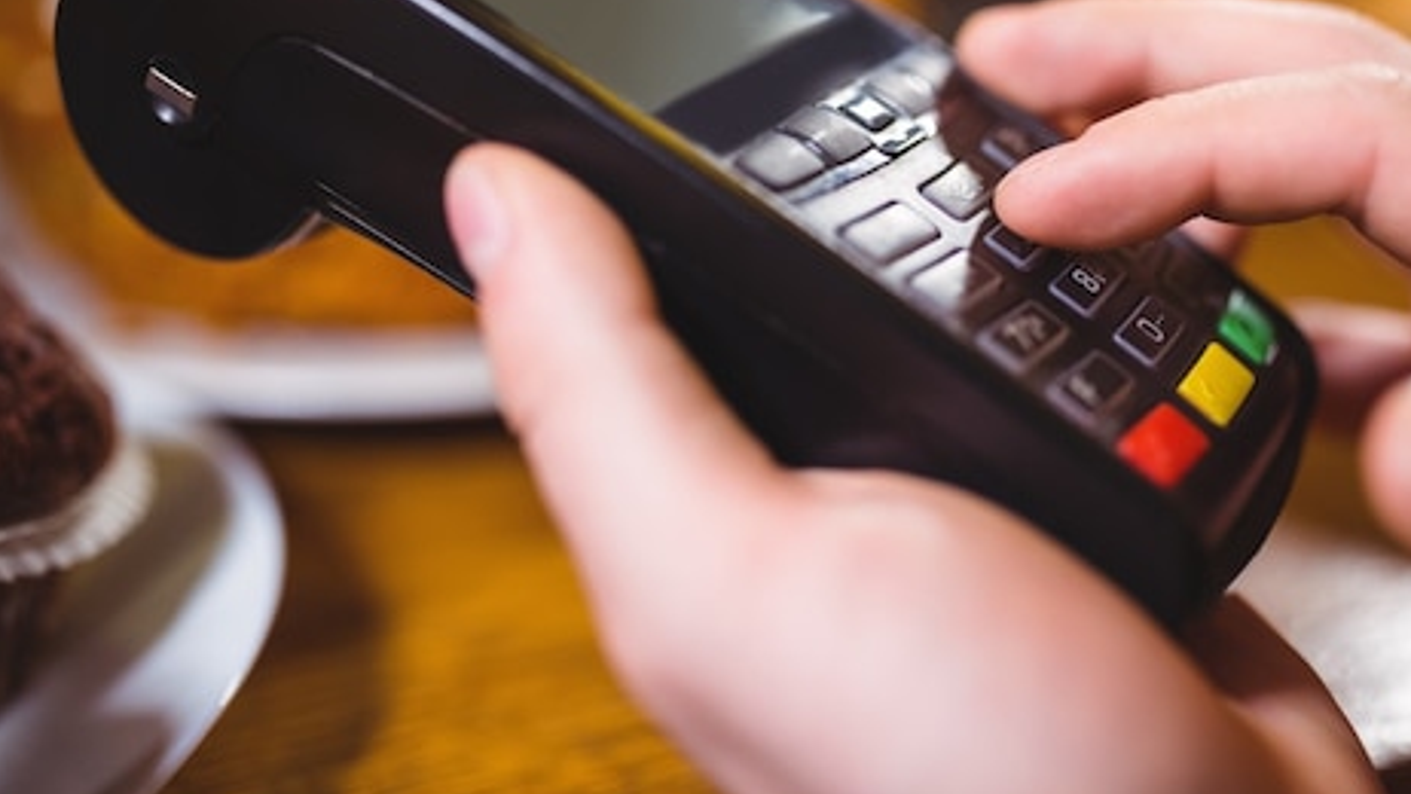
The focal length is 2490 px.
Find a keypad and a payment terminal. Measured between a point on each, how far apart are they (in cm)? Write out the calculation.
Keypad: at (1015, 288), depth ≈ 34.1 cm
Payment terminal: at (700, 163), depth ≈ 32.9 cm
Difference in the image plane ≈ 4.5 cm
Depth difference = 34.1 − 32.9 = 1.2 cm
Straight-line distance = √(difference in the image plane² + depth difference²) = √(4.5² + 1.2²) = 4.7 cm
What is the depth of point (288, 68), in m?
0.337
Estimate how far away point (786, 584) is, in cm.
29.8
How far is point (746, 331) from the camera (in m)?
0.326
